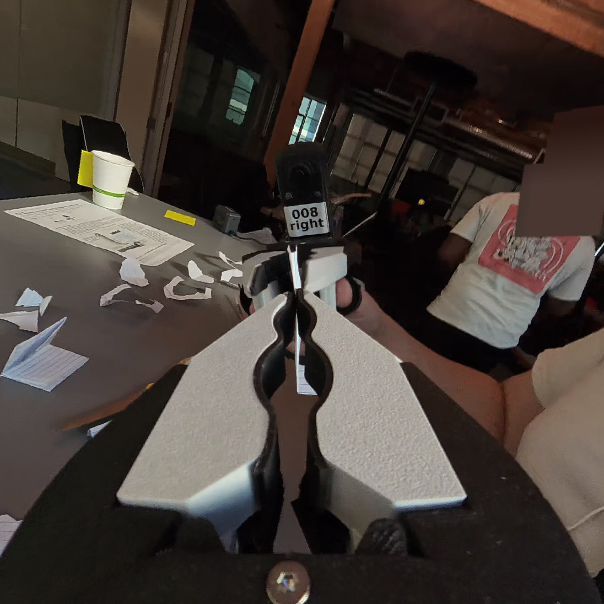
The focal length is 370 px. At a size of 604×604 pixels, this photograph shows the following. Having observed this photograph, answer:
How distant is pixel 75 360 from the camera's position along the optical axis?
39.4 cm

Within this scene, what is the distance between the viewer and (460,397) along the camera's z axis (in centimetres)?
41.5

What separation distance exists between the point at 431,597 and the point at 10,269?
0.633 m

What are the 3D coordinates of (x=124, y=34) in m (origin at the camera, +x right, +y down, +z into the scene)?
(-1.393, -2.086, 3.077)

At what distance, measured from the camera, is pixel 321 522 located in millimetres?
309

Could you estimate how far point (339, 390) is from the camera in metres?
0.086

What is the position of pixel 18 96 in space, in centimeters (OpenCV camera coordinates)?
(-178.2, -127.4, 242.8)

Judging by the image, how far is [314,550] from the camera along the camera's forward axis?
0.296 meters

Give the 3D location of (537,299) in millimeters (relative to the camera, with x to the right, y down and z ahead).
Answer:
(868, 4, 1358)

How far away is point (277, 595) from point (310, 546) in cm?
30.3

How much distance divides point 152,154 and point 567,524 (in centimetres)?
481.8

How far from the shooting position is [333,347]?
0.101m

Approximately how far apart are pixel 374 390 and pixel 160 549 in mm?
53

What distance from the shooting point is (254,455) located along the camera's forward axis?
0.230ft

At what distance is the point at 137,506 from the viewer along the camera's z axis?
61 mm

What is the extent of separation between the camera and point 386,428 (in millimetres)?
76
